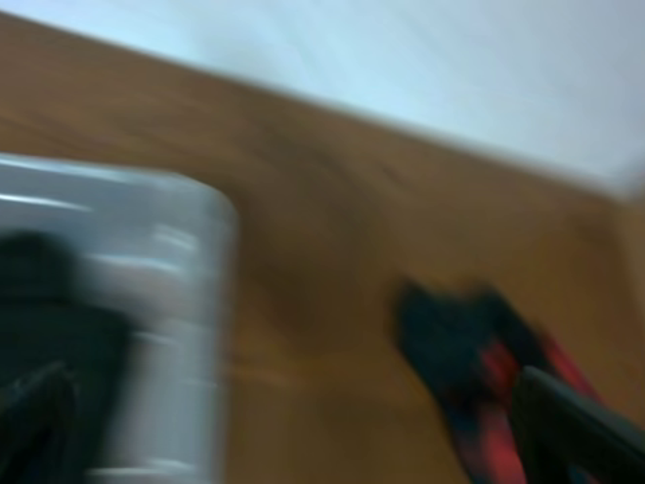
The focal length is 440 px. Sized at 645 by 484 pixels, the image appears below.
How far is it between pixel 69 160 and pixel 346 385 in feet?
1.128

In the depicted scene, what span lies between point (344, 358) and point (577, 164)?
496 millimetres

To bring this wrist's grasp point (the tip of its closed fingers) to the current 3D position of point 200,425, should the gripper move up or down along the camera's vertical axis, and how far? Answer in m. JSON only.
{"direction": "down", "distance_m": 0.120}

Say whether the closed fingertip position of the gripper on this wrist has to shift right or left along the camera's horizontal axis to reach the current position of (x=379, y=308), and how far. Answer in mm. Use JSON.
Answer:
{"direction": "right", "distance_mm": 66}

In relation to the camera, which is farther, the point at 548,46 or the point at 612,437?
the point at 548,46

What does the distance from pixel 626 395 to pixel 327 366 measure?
384 millimetres

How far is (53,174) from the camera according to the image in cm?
26.8

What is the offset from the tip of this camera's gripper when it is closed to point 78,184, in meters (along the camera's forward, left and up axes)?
(0.186, 0.157, 0.073)

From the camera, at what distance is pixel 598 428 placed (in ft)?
0.238

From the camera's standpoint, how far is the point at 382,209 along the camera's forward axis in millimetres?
521

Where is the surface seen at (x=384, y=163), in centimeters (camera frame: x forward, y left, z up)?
(55.2, -7.7, 9.8)

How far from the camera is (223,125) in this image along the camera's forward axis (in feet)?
1.595

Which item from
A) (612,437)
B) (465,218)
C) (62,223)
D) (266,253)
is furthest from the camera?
(465,218)

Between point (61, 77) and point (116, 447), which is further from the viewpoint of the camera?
point (61, 77)

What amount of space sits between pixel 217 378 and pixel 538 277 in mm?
418

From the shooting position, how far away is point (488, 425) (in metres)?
0.446

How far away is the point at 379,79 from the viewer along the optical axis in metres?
0.529

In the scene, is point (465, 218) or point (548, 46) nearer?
point (548, 46)

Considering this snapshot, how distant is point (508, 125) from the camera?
60.9 cm

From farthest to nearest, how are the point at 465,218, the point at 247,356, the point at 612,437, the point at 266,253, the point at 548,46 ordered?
the point at 465,218 → the point at 548,46 → the point at 266,253 → the point at 247,356 → the point at 612,437

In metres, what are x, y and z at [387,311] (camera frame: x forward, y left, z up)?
(0.469, -0.068, -0.073)

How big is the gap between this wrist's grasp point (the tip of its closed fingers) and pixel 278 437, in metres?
0.316

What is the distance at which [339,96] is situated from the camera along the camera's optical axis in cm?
55.0

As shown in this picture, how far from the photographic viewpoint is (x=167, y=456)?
34.0 centimetres

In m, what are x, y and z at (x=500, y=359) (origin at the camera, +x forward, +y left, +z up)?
(0.482, -0.191, -0.127)

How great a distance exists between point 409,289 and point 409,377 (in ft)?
0.309

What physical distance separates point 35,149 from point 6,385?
0.716 feet
